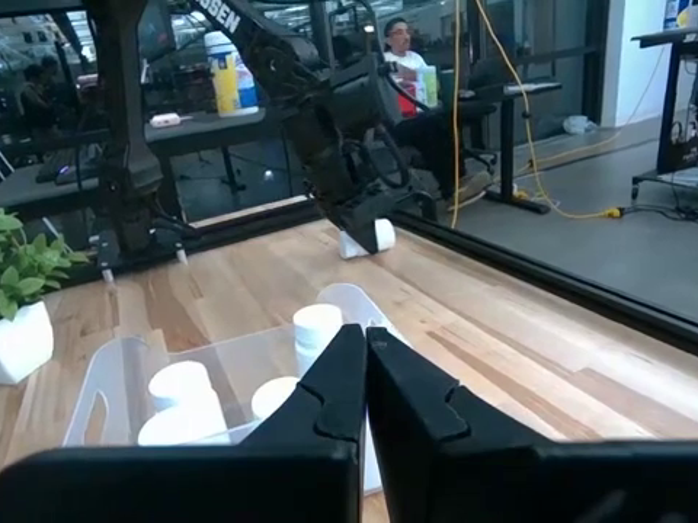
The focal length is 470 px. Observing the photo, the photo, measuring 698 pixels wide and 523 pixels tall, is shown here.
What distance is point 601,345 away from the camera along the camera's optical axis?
0.395 metres

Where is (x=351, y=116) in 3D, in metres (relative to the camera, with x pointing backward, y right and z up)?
(-0.509, 0.001, 0.156)

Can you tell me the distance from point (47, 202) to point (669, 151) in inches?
140.68

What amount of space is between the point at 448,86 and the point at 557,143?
211.2 cm

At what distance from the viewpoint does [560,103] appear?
4396mm

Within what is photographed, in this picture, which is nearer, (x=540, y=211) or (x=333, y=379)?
(x=333, y=379)

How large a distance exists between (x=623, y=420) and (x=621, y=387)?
0.036 metres

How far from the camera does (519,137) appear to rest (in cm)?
383.4

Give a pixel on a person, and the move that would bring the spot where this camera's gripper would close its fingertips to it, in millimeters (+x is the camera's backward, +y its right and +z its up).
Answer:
(404,58), offset (-2629, 313, 1190)

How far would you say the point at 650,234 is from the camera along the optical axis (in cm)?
268.3

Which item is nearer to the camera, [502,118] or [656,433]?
[656,433]

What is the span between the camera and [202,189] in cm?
308.6

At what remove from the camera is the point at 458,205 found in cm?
350.5

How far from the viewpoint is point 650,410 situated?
0.324 meters

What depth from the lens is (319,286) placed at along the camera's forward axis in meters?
0.565

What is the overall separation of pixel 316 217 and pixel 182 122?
2.219 ft

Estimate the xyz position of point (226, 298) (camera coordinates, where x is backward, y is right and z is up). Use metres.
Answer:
(-0.569, -0.151, -0.045)

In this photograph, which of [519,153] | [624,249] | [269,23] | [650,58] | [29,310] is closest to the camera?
[29,310]
